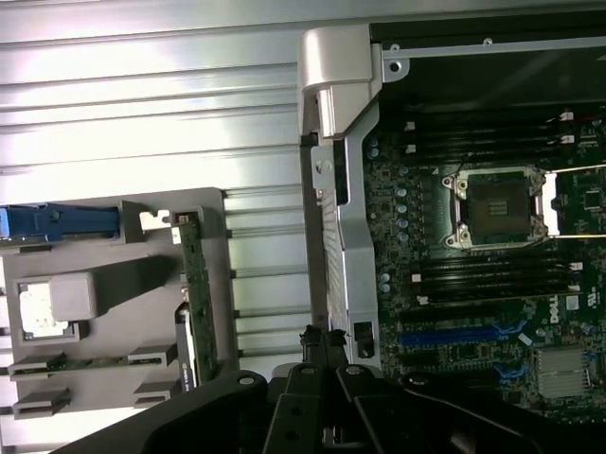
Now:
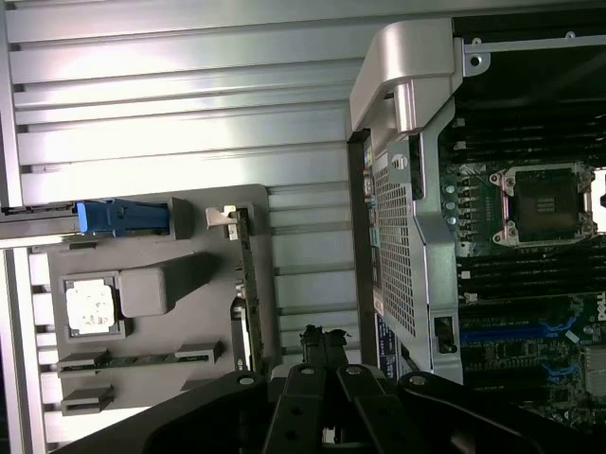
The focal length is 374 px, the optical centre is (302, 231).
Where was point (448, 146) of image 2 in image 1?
[400, 149]
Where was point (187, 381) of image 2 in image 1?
[142, 384]
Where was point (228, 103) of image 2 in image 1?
[183, 107]
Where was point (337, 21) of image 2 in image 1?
[292, 24]
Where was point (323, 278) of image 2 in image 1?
[278, 281]
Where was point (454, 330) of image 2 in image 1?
[374, 335]
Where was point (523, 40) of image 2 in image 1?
[441, 46]
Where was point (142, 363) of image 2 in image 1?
[95, 366]
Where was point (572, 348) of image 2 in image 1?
[525, 350]
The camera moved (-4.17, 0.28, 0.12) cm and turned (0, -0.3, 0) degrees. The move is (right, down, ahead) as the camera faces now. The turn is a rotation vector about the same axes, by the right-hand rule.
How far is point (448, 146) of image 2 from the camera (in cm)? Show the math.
In image 1: (400, 149)
Lens distortion: small
Corrected for the turn = (400, 149) rotated by (0, 0.3, 0) degrees = (402, 149)
Parallax in x = 402 - 448 = -46 px
Pixels from centre = 402 - 302 = 100 px
Depth = (focal length * move right - pixels from centre * move ahead) / parallax = (374 * (-4.17) - 100 * 0.12) / (-46) = (-1559.58 - 12) / (-46) = -1571.58 / (-46) = 34.2 cm
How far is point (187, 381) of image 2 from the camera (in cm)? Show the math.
In image 1: (142, 384)
Lens distortion: small
Corrected for the turn = (142, 384) rotated by (0, 0.3, 0) degrees = (144, 384)
Parallax in x = 144 - 187 = -43 px
Pixels from centre = 144 - 302 = -158 px
Depth = (focal length * move right - pixels from centre * move ahead) / parallax = (374 * (-4.17) - (-158) * 0.12) / (-43) = (-1559.58 - (-18.96)) / (-43) = -1540.62 / (-43) = 35.8 cm
